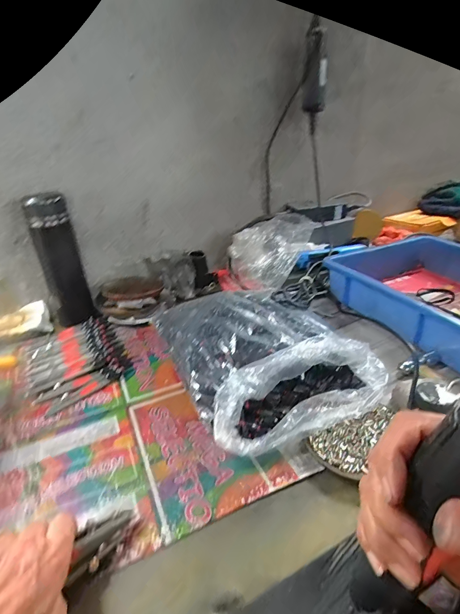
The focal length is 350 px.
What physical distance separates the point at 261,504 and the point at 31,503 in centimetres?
22.3

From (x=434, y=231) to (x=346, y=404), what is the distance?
0.786 metres

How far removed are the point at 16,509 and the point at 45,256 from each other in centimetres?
38.4

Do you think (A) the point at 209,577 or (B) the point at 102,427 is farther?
(B) the point at 102,427

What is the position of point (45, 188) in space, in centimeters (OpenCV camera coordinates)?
(-32.0, -20.5, 61.0)

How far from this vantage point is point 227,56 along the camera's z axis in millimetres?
655

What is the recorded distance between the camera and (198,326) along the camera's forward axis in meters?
0.493

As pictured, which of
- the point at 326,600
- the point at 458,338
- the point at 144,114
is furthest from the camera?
the point at 144,114

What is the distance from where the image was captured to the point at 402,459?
17.5cm

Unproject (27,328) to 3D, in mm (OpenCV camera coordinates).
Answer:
(-347, 37, 602)

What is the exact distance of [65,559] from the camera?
0.842 ft

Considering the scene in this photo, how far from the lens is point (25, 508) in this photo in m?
0.337

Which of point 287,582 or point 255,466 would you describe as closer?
point 287,582

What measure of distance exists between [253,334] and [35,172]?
462 mm

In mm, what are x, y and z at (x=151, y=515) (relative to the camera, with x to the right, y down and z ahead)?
(-73, 193, 326)

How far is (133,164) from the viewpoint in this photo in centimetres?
63.5

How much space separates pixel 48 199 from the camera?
55.1cm

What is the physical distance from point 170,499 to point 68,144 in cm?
56.8

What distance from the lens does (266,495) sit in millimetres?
339

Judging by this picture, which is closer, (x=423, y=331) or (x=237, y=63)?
(x=423, y=331)

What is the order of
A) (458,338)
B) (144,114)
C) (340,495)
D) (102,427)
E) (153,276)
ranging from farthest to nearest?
(153,276) → (144,114) → (458,338) → (102,427) → (340,495)

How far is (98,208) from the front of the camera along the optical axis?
658mm

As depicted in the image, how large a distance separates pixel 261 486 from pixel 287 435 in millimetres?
58
